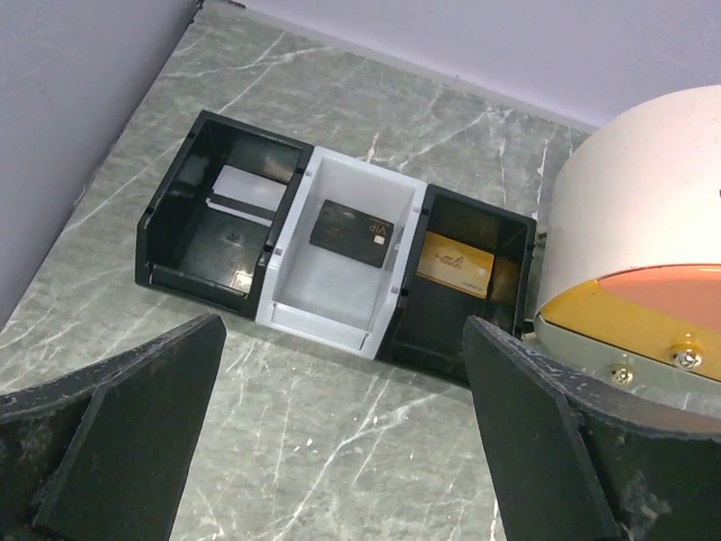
Q: If the picture were gradually cropped from its right side, which of the grey card at (245, 192) or the orange-gold card at (454, 266) would survive longer?
A: the grey card
Q: Splitting the picture with one vertical line so the grey card at (245, 192) and the orange-gold card at (454, 266) land on different sides, which side gets the orange-gold card at (454, 266): left or right?
A: right
